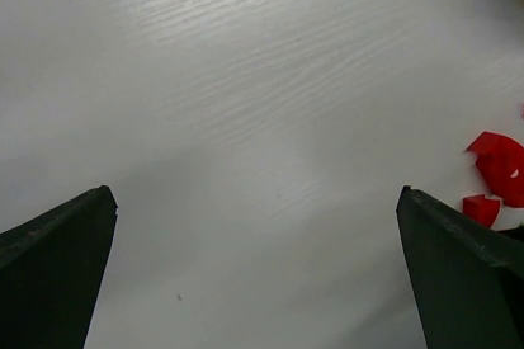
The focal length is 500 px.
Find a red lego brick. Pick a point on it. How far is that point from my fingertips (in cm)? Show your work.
Where the fingertips would meet: at (253, 200), depth ≈ 14.9 cm
Red lego brick: at (481, 208), depth ≈ 34.6 cm
Forward = object depth - fingertip depth = 34.6 - 14.9 = 19.7 cm
Right of the fingertips ≈ 15.0 cm
Down from the fingertips ≈ 3.0 cm
Total distance = √(forward² + right² + down²) = √(19.7² + 15.0² + 3.0²) = 24.9 cm
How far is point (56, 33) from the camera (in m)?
0.23
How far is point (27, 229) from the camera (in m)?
0.11
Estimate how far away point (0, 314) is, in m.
0.09
